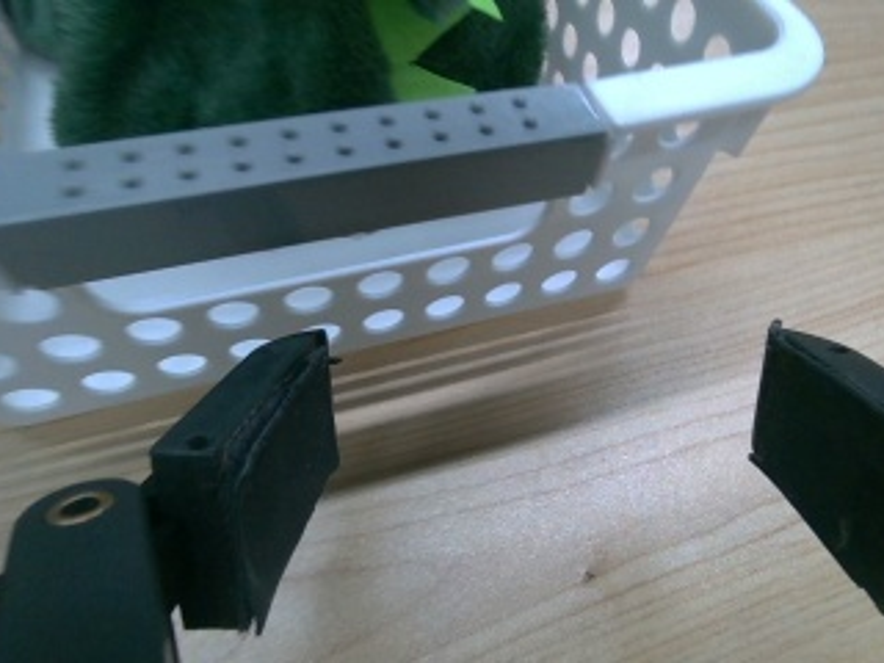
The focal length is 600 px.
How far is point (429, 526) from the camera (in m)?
0.128
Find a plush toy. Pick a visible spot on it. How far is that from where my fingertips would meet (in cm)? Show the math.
Where the fingertips would meet: pixel (534, 371), depth: about 11.4 cm
Plush toy: pixel (172, 64), depth: about 12.7 cm
Forward = object depth - fingertip depth = 12.7 - 11.4 = 1.3 cm
Right of the fingertips: about -7.6 cm
Down from the fingertips: about -6.4 cm
Straight-line distance = sqrt(forward^2 + right^2 + down^2) = sqrt(1.3^2 + (-7.6)^2 + (-6.4)^2) = 10.0 cm
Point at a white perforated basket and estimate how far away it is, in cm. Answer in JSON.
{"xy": [675, 70], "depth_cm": 9.2}
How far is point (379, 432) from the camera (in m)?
0.139
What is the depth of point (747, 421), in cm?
14.7
